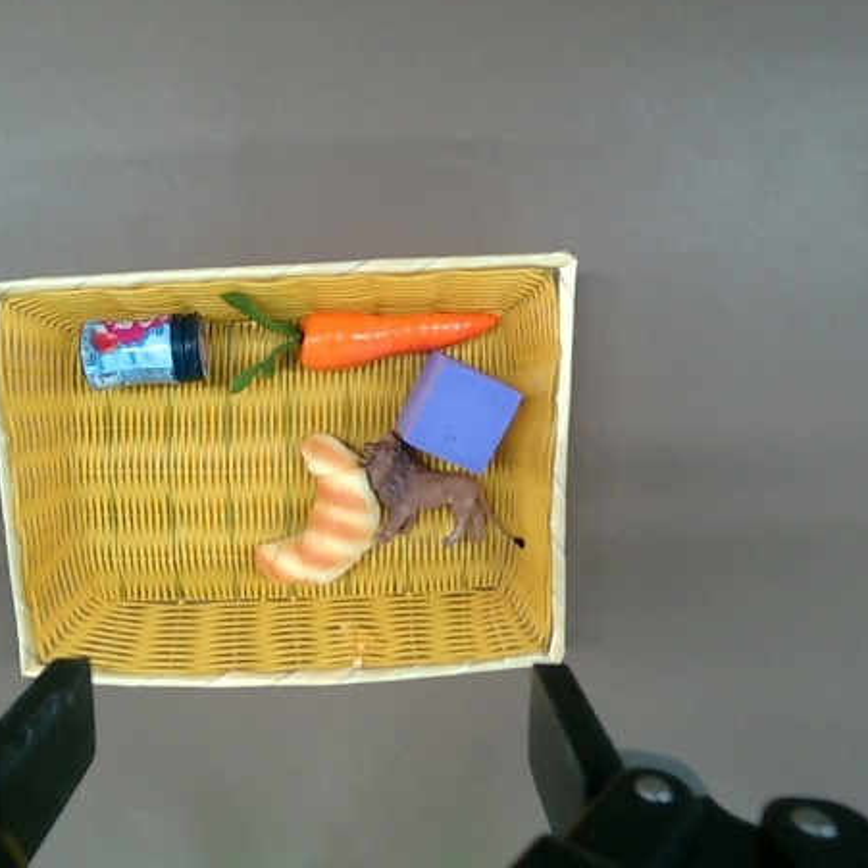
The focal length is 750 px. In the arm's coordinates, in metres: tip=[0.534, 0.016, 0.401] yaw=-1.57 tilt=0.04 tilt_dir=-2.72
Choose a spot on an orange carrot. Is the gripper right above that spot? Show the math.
Orange carrot: pixel (339, 339)
Where the gripper would land: (340, 410)
Error right in the image ≈ 0.000 m
Error up in the image ≈ 0.054 m
Image right, in the arm's axes = (cos(yaw), sin(yaw)) = (cos(-1.57), sin(-1.57)) = (0.001, -1.000)
Image up, in the arm's axes = (-sin(yaw), cos(yaw)) = (1.000, 0.001)
Move = error right · image right + error up · image up = 0.000 · (0.001, -1.000) + 0.054 · (1.000, 0.001) = (0.054, 0.000) m
Goal = tip + move = (0.534, 0.016) + (0.054, 0.000) = (0.588, 0.016) m
Length of the move = √(0.054² + 0.000²) = 0.054 m
Lined up (within 0.02 m)? 0.054 ≥ 0.02, so no
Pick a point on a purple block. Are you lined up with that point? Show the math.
Purple block: pixel (455, 416)
Where the gripper would land: (340, 410)
Error right in the image ≈ 0.077 m
Error up in the image ≈ 0.003 m
Image right, in the arm's axes = (cos(yaw), sin(yaw)) = (cos(-1.57), sin(-1.57)) = (0.001, -1.000)
Image up, in the arm's axes = (-sin(yaw), cos(yaw)) = (1.000, 0.001)
Move = error right · image right + error up · image up = 0.077 · (0.001, -1.000) + 0.003 · (1.000, 0.001) = (0.003, -0.077) m
Goal = tip + move = (0.534, 0.016) + (0.003, -0.077) = (0.537, -0.061) m
Length of the move = √(0.003² + (-0.077)²) = 0.077 m
Lined up (within 0.02 m)? 0.077 ≥ 0.02, so no
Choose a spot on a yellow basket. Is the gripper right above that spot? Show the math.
Yellow basket: pixel (143, 493)
Where the gripper would land: (340, 410)
Error right in the image ≈ -0.150 m
Error up in the image ≈ -0.063 m
Image right, in the arm's axes = (cos(yaw), sin(yaw)) = (cos(-1.57), sin(-1.57)) = (0.001, -1.000)
Image up, in the arm's axes = (-sin(yaw), cos(yaw)) = (1.000, 0.001)
Move = error right · image right + error up · image up = -0.150 · (0.001, -1.000) + (-0.063) · (1.000, 0.001) = (-0.063, 0.150) m
Goal = tip + move = (0.534, 0.016) + (-0.063, 0.150) = (0.471, 0.166) m
Length of the move = √((-0.063)² + 0.150²) = 0.163 m
Lined up (within 0.02 m)? 0.163 ≥ 0.02, so no
